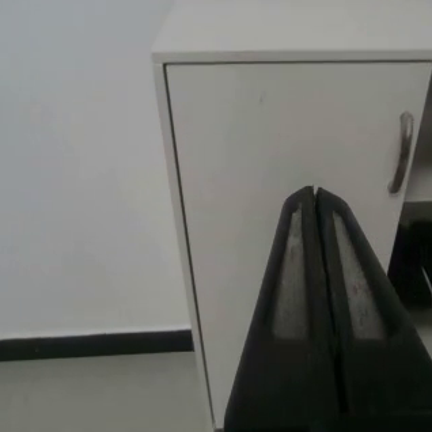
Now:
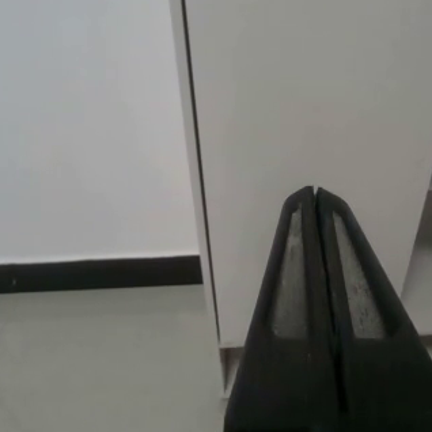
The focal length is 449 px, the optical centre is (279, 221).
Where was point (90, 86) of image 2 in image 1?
[106, 208]
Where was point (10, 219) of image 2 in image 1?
[35, 303]
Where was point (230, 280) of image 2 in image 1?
[221, 387]
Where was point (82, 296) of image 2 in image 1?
[95, 362]
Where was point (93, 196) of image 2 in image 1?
[106, 286]
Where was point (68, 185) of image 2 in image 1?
[86, 278]
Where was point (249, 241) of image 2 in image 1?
[236, 363]
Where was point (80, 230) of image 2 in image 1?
[95, 310]
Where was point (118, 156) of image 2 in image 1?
[129, 257]
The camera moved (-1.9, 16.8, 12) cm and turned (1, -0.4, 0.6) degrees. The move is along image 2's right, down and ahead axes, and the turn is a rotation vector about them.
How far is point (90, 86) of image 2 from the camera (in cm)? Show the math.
In image 1: (106, 208)
Lens distortion: small
Without the rotation = (106, 208) rotated by (-1, 0.4, -0.6) degrees = (110, 218)
Shift in y = 218 − 86 = 132 px
Pixels from centre = 218 − 221 = -3 px
Depth = (focal length × move down − pixels from centre × move ahead) / shift = (449 × 16.8 − (-3) × 12) / 132 = (7543.2 − (-36)) / 132 = 7579.2 / 132 = 57.4 cm
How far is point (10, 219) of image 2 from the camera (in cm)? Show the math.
In image 1: (35, 303)
Lens distortion: small
Without the rotation = (35, 303) rotated by (-1, 0.4, -0.6) degrees = (39, 313)
Shift in y = 313 − 219 = 94 px
Pixels from centre = 313 − 221 = 92 px
Depth = (focal length × move down − pixels from centre × move ahead) / shift = (449 × 16.8 − 92 × 12) / 94 = (7543.2 − 1104) / 94 = 6439.2 / 94 = 68.5 cm
